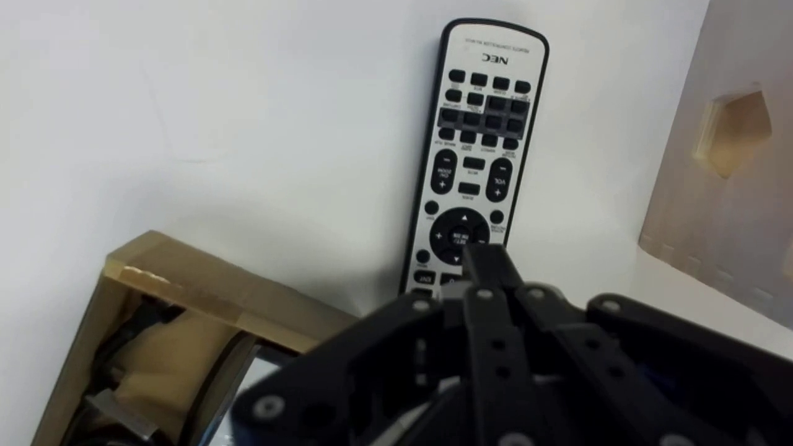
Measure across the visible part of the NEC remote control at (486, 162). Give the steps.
Physical size ~ 4.9 cm
Endpoints: (423, 152), (522, 169)
Size in pixels = sqrt((522 - 423)**2 + (169 - 152)**2) = 100 px
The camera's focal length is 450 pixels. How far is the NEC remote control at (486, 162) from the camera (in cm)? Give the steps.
Distance = focal length * physical size / size in pixels = 450 * 4.9 / 100 = 22.1 cm
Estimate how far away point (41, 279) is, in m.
0.23
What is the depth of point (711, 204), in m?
0.21
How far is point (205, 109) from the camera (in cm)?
21.7
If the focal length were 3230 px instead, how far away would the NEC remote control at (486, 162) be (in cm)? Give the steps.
Distance = focal length * physical size / size in pixels = 3230 * 4.9 / 100 = 158.3 cm
